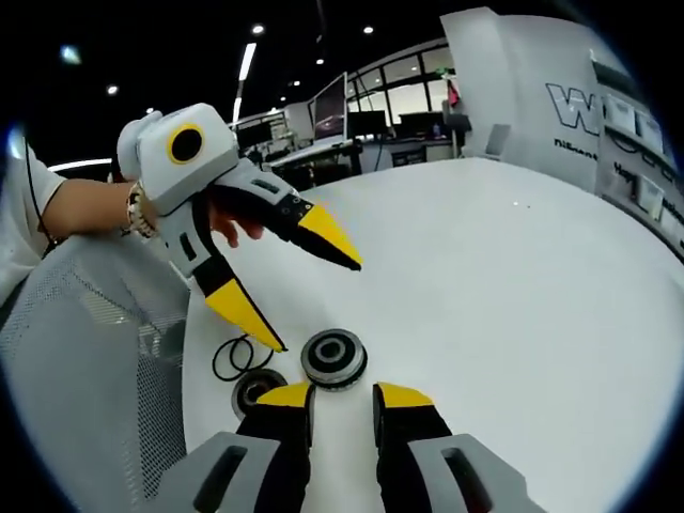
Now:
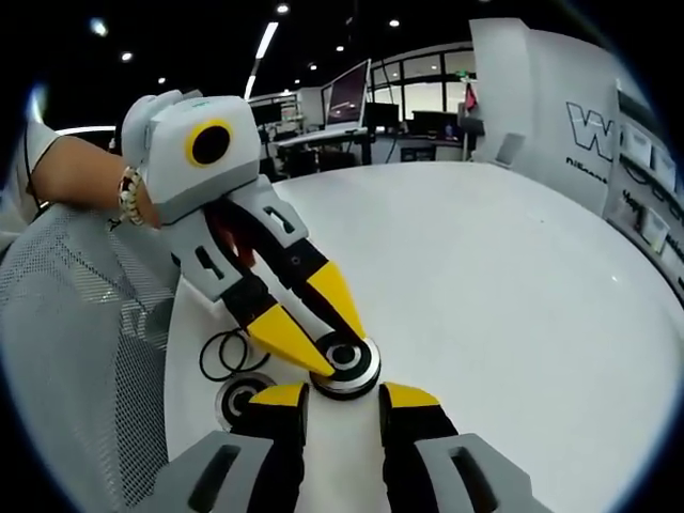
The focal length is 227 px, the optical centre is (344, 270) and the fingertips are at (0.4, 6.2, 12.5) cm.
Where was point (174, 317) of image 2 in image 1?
[187, 332]
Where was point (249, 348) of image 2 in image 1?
[255, 350]
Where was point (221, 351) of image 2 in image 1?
[231, 354]
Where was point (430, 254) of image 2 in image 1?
[417, 251]
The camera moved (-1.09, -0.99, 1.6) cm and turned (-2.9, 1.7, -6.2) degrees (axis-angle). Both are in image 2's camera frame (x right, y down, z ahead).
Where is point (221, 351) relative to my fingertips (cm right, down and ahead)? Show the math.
Match in image 1: (231, 354)
Lens distortion: too large to triangulate
Depth by eye ≈ 14.6 cm
Right of the camera ≈ -9.3 cm
Down from the camera ≈ 6.1 cm
From the fingertips = (right, down, depth) − fingertips = (-9.3, 6.1, 14.6) − (0.4, 6.2, 12.5) = (-9.7, -0.1, 2.1) cm
Between the fingers? no
